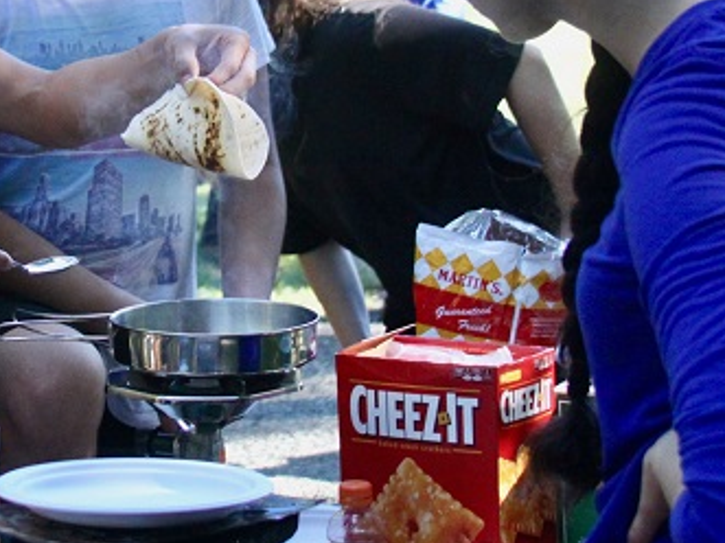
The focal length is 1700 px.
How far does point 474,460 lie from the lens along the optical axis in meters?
2.42

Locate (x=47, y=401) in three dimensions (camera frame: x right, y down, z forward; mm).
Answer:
(-479, 199, 2575)

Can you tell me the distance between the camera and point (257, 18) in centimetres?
323

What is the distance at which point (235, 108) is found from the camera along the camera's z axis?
248 cm

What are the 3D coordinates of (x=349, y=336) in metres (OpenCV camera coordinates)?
(-0.04, 0.20, 5.39)

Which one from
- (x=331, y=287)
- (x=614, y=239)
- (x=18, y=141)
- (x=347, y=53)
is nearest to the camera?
(x=614, y=239)

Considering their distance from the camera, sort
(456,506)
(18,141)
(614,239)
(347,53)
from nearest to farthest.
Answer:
(614,239), (456,506), (18,141), (347,53)

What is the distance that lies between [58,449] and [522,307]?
0.77 m

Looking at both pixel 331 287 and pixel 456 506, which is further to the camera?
pixel 331 287

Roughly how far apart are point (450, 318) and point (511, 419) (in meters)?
0.43

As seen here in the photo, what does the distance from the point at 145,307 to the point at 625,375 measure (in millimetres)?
891

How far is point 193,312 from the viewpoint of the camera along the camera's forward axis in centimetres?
235

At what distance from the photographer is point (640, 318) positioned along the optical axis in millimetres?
1535

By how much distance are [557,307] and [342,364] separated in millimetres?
444

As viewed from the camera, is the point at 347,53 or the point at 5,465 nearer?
the point at 5,465

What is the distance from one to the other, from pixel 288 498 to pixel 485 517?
0.58 meters

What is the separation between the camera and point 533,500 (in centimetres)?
250

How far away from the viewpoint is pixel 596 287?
1.56m

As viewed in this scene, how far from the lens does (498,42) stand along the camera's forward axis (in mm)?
3735

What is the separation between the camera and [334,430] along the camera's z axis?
6.34 metres

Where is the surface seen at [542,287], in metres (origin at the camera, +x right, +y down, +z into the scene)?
(0.29, 0.03, 2.76)

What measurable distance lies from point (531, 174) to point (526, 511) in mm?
1543

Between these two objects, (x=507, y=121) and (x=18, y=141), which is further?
(x=507, y=121)
